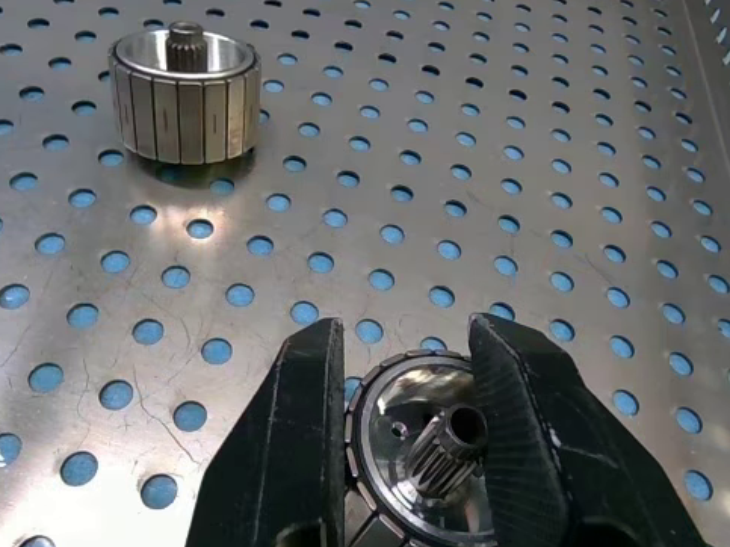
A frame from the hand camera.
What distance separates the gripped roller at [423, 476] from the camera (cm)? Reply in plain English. Seen from the camera, the gripped roller at [423, 476] lies at a depth of 8.7 centimetres.
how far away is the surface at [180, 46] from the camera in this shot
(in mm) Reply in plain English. The surface at [180, 46] has a depth from the camera of 147 millimetres.
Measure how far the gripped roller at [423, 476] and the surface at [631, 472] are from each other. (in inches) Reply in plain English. As the crow flies, the gripped roller at [423, 476] to the surface at [631, 472] is 1.2 inches.
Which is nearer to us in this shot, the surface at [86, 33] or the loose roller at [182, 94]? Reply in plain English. In this photo, of the surface at [86, 33] and the loose roller at [182, 94], the one closer to the camera is the loose roller at [182, 94].
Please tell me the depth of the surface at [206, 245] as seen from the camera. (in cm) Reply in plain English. The surface at [206, 245] lies at roughly 14.7 centimetres from the camera.
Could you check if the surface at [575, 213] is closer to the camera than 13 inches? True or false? true
